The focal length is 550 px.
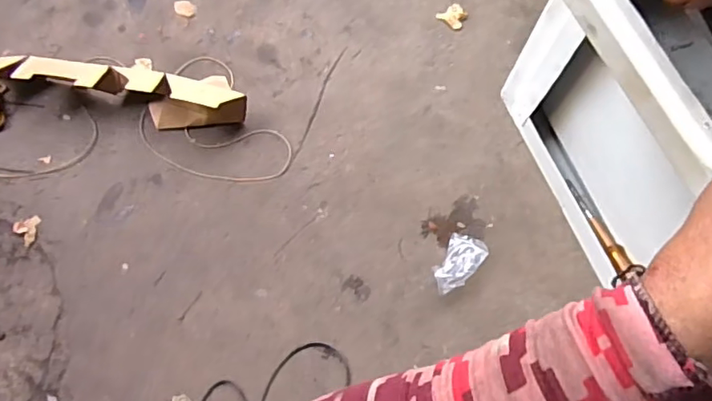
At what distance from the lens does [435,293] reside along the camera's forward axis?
1.411 metres

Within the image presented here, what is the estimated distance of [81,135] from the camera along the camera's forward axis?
5.008 ft

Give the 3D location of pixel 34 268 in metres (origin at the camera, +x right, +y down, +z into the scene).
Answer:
(-0.855, 0.180, 1.463)

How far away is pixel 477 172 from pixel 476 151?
0.201 feet

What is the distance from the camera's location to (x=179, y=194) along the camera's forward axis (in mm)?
1475

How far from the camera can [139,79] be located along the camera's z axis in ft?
4.766

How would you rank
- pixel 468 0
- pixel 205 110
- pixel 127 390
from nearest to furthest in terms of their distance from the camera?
1. pixel 127 390
2. pixel 205 110
3. pixel 468 0

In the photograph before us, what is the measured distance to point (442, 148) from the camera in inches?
60.28

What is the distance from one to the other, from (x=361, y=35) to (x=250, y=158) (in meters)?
0.494

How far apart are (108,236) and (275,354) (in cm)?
53.3

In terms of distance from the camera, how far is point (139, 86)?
142.2cm

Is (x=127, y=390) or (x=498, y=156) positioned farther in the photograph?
(x=498, y=156)

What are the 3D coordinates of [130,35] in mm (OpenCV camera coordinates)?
(-665, -485, 1623)

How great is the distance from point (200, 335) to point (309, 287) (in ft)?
0.970

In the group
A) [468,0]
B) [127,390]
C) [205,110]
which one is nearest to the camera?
[127,390]

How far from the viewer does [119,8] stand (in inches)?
64.79

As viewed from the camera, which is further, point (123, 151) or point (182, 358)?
point (123, 151)

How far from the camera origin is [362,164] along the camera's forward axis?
58.80 inches

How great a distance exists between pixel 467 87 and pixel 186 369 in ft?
3.508

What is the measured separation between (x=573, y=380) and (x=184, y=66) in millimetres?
1566

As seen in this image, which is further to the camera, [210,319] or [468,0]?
[468,0]

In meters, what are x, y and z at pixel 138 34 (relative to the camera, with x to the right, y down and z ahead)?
(-0.644, -0.492, 1.630)

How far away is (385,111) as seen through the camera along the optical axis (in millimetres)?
1544
